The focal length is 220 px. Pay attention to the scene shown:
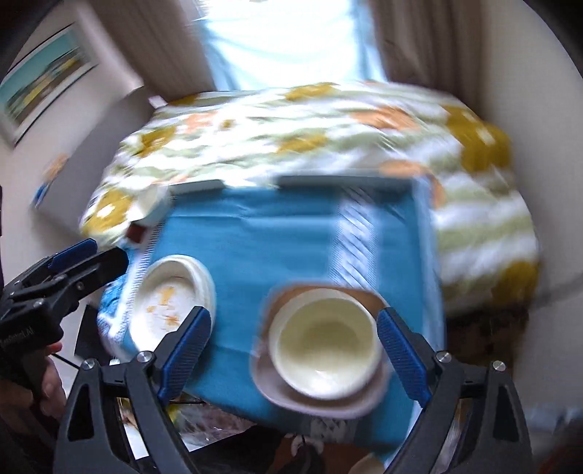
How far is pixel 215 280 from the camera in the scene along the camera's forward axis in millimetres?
345

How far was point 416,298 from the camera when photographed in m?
0.257

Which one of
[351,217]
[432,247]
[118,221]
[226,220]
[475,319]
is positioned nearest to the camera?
[432,247]

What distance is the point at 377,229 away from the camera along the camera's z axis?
0.319 metres

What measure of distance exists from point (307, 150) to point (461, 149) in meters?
0.510

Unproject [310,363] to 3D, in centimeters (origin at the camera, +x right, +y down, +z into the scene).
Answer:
(1.9, 12.2, 21.9)

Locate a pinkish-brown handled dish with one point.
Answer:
(292,401)

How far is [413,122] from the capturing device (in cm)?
65.5

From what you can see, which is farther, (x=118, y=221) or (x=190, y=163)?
(x=190, y=163)

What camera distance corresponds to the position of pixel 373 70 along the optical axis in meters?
0.966

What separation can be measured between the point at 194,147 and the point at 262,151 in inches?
15.61

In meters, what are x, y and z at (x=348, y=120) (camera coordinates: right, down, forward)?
(0.205, -0.481, 0.721)

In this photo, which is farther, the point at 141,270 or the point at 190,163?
the point at 190,163

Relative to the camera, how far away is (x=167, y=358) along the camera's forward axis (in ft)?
0.246

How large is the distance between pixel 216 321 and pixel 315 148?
57.1 centimetres

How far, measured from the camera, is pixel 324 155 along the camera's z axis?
630 millimetres

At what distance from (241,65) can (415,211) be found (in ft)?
4.804

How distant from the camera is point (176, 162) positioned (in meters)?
0.877

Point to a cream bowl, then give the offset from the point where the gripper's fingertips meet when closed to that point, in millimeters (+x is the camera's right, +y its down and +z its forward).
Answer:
(324,350), offset (33, 74, 97)
